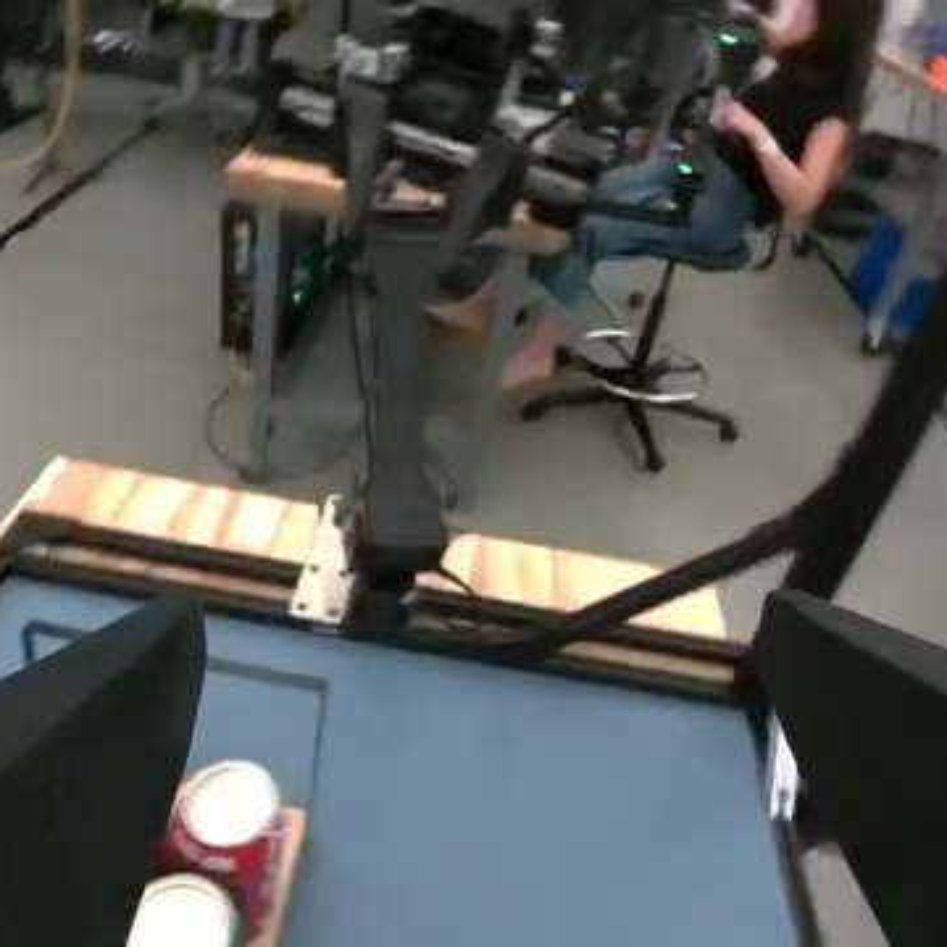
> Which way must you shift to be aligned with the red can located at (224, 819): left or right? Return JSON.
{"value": "left"}
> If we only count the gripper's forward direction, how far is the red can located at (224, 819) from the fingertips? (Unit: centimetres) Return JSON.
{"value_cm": 25.6}
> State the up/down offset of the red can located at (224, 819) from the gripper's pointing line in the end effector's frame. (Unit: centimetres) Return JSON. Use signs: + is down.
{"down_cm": 25.9}
